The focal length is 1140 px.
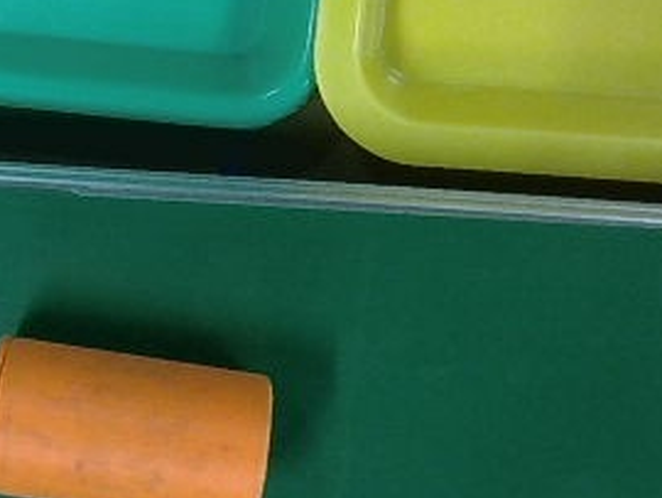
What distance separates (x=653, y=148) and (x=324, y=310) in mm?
120

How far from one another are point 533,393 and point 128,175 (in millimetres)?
137

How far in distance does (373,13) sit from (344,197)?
70 mm

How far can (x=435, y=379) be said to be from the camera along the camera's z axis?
35.0 cm

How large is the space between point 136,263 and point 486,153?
0.389ft

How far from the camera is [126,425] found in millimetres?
310

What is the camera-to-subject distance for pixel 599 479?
36.3 centimetres

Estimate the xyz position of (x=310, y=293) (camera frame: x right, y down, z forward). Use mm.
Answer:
(-6, 13, 339)

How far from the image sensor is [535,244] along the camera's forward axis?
342mm

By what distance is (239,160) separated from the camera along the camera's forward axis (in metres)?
0.40

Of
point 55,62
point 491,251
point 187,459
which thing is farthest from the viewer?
point 55,62

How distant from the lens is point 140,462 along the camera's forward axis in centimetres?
31.1

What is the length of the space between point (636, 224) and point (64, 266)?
165 mm

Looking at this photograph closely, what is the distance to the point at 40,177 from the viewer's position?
1.061ft

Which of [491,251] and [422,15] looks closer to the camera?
[491,251]

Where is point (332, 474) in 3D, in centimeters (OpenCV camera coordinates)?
(0.0, 6.9, 35.5)

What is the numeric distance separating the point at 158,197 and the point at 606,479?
0.529 ft

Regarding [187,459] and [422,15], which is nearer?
[187,459]

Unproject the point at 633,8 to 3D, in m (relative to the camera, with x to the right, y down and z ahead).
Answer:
(0.098, -0.079, 0.394)

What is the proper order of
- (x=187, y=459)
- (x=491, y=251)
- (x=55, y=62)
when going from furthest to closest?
(x=55, y=62), (x=491, y=251), (x=187, y=459)

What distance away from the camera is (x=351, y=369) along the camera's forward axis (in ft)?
1.14

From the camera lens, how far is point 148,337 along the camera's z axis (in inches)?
13.30
